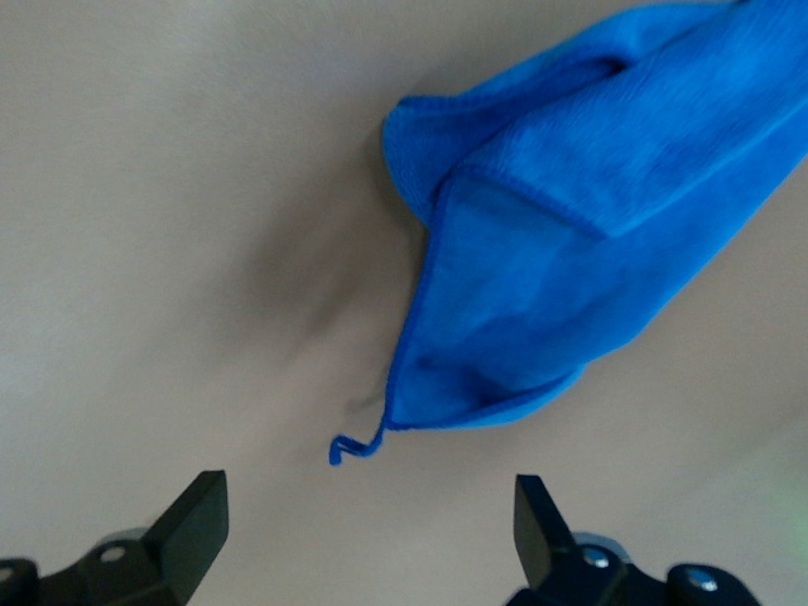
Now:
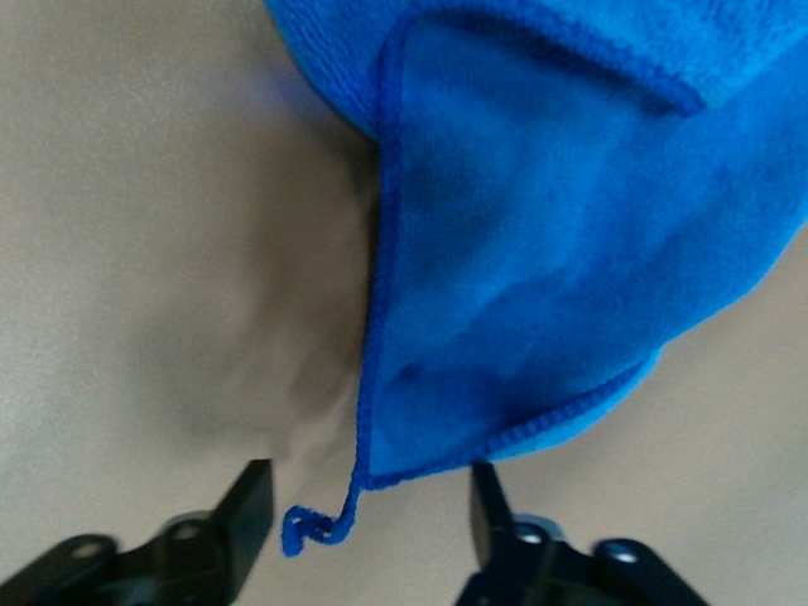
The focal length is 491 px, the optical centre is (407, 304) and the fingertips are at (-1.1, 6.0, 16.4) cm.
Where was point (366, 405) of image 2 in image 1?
[393, 381]
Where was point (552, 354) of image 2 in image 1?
[512, 363]
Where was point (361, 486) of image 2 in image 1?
[386, 427]
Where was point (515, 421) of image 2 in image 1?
[485, 403]
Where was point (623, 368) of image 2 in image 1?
[553, 377]
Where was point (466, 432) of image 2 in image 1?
[454, 407]
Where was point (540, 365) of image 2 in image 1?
[505, 369]
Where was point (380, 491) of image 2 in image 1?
[396, 432]
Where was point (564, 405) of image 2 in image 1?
[515, 397]
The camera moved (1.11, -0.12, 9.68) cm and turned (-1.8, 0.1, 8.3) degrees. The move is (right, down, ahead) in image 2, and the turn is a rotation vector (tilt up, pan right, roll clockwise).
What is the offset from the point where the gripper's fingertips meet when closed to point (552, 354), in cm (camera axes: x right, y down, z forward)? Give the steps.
Match in image 1: (512, 363)
Lens distortion: small
Without the rotation = (512, 363) rotated by (1.8, -0.1, -8.3) degrees = (517, 332)
Disparity in x = 517 - 552 = -35 px
Pixels from centre = 517 - 407 = 110 px
Depth = (focal length * move right - pixels from centre * move ahead) / disparity = (491 * 1.11 - 110 * 9.68) / (-35) = (545.01 - 1064.8) / (-35) = -519.79 / (-35) = 14.9 cm
Right of the camera = (x - centre x) * depth / focal length = (552 - 407) * 14.9 / 491 = 4.4 cm
Down from the camera = (y - centre y) * depth / focal length = (354 - 304) * 14.9 / 491 = 1.5 cm
From the fingertips = (right, down, depth) - fingertips = (4.4, 1.5, 14.9) - (-1.1, 6.0, 16.4) = (5.5, -4.5, -1.5) cm
Between the fingers? no
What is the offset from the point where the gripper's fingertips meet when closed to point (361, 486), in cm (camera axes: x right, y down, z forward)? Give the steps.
Match in image 1: (386, 427)
Lens distortion: small
Without the rotation = (386, 427) rotated by (1.8, -0.1, -8.3) degrees = (402, 413)
Disparity in y = 413 - 486 = -73 px
Pixels from centre = 413 - 304 = 109 px
Depth = (focal length * move down - pixels from centre * move ahead) / disparity = (491 * (-0.12) - 109 * 9.68) / (-73) = (-58.92 - 1055.12) / (-73) = -1114.04 / (-73) = 15.3 cm
Right of the camera = (x - centre x) * depth / focal length = (361 - 407) * 15.3 / 491 = -1.4 cm
Down from the camera = (y - centre y) * depth / focal length = (486 - 304) * 15.3 / 491 = 5.7 cm
From the fingertips = (right, down, depth) - fingertips = (-1.4, 5.7, 15.3) - (-1.1, 6.0, 16.4) = (-0.3, -0.3, -1.1) cm
Between the fingers? yes
